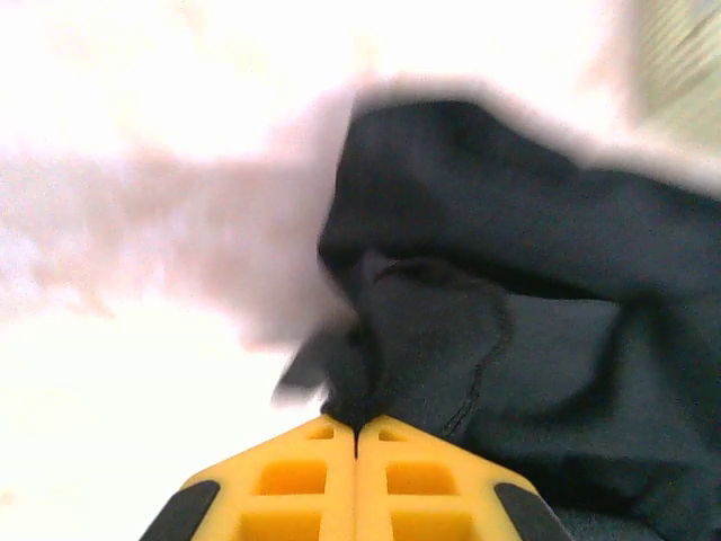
**Question:** Which of the spot at column 28, row 219 or the spot at column 655, row 122 is the shorter distance from the camera?
**Answer:** spot at column 28, row 219

**Question:** How far back from the lens is the spot at column 414, row 53 (cm)? A rough figure will do.
**Answer:** 35

**Question:** please estimate depth for the spot at column 105, row 520
Answer in cm. A rough figure will do.
**Answer:** 22

**Question:** What's the distance to the spot at column 78, row 276 from the camera position (cm)? A rough figure will do.
**Answer:** 25

**Question:** What's the distance to the spot at column 302, row 276 from the camera position (cm)? A rough figure will do.
**Answer:** 28

**Question:** What distance is the spot at column 238, row 291 from the camera at (cm)? A rough figure will do.
**Answer:** 27

**Question:** How far is the spot at column 238, row 291 away from the spot at column 302, row 276 (cm)? A rough figure will do.
**Answer:** 4

**Question:** Based on this photo, what's the distance between the spot at column 414, row 53 and the spot at column 28, row 219 (cm)? A rough figure will do.
**Answer:** 29

